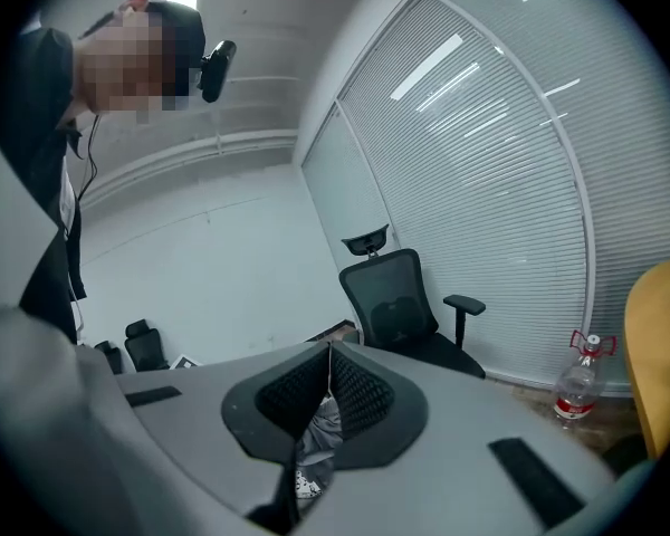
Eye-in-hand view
Seen from the camera, pixel (289, 192) lies at a depth of 7.5 feet.
Seen from the camera, pixel (260, 209) lies at a depth of 6.9 feet.
Seen from the camera, pixel (385, 274) lies at a depth of 3.5 feet.
Seen from the camera, pixel (312, 213) lies at a depth of 7.8 feet.
Seen from the camera, pixel (276, 249) lies at a depth of 7.1 feet.
Seen from the camera, pixel (206, 328) lies at a depth of 5.7 feet.
Relative to the camera, pixel (266, 322) sits at a depth of 6.8 feet.
